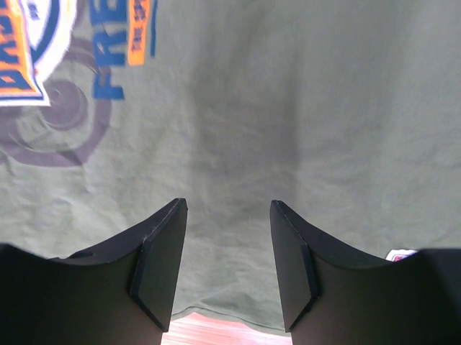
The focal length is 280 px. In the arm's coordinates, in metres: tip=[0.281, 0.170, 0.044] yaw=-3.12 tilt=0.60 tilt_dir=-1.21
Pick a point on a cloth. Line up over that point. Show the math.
Cloth: pixel (319, 106)
Where the gripper would land: (238, 185)
Error right in the image ≈ 0.044 m
Error up in the image ≈ 0.051 m
Image right, in the arm's axes = (cos(yaw), sin(yaw)) = (cos(-3.12), sin(-3.12)) = (-1.000, -0.022)
Image up, in the arm's axes = (-sin(yaw), cos(yaw)) = (0.022, -1.000)
Move = error right * image right + error up * image up = 0.044 * (-1.000, -0.022) + 0.051 * (0.022, -1.000) = (-0.043, -0.052) m
New position = tip + move = (0.281, 0.170) + (-0.043, -0.052) = (0.238, 0.118) m
Length of the move = sqrt((-0.043)^2 + (-0.052)^2) = 0.067 m
Lined up before moving (within 0.02 m)? 0.067 >= 0.02, so no
